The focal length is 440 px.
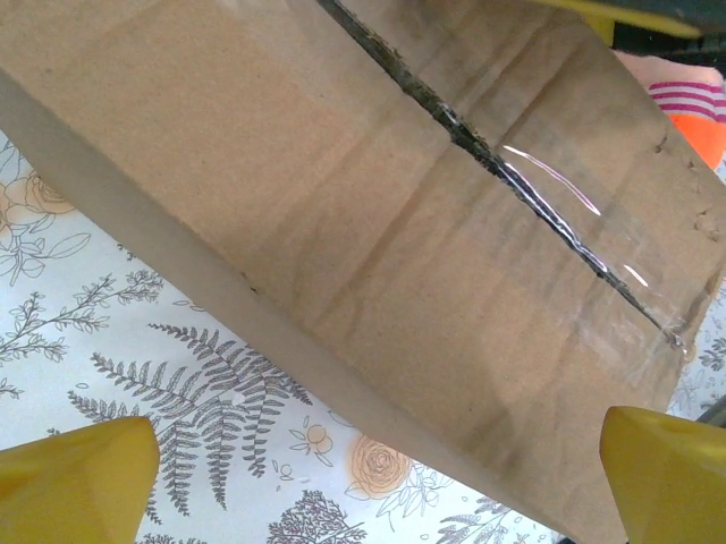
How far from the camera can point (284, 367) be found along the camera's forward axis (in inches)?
8.74

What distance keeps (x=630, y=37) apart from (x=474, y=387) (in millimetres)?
154

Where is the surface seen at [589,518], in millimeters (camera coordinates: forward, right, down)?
(117, 59, 66)

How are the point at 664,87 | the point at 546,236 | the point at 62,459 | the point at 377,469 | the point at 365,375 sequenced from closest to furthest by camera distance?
the point at 62,459 → the point at 365,375 → the point at 546,236 → the point at 377,469 → the point at 664,87

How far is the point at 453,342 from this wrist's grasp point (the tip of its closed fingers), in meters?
0.029

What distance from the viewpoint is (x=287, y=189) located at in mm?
96

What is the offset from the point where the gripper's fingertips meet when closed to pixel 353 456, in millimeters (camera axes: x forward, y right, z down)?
(164, -10, 73)

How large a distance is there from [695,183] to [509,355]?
0.343ft

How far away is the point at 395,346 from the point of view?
102 mm

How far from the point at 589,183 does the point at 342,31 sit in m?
0.084

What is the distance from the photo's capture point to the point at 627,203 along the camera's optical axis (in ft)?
0.454

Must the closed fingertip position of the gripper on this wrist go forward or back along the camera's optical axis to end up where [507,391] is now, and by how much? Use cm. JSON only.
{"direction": "forward", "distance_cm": 1.8}

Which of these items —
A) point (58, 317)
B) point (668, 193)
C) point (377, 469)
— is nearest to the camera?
point (668, 193)

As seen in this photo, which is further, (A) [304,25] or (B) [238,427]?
(B) [238,427]

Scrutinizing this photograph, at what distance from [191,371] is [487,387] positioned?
17.6cm

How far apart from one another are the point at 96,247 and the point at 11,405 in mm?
82

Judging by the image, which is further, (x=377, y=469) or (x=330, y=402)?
(x=377, y=469)

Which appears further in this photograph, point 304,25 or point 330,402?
point 330,402

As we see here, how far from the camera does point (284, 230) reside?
0.094 meters

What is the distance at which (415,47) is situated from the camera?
0.386ft

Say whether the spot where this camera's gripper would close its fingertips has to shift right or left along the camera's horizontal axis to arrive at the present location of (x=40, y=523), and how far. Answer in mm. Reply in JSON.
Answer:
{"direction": "left", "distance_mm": 50}

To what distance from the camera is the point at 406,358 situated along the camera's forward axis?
0.102 metres

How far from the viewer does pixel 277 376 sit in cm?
24.9

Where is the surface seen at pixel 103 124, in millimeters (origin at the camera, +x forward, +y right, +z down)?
(85, -51, -29)

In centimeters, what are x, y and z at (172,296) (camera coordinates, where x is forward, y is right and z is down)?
(23.6, -10.4, 1.3)

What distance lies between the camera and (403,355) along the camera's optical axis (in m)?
0.102

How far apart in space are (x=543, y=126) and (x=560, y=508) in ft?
0.348
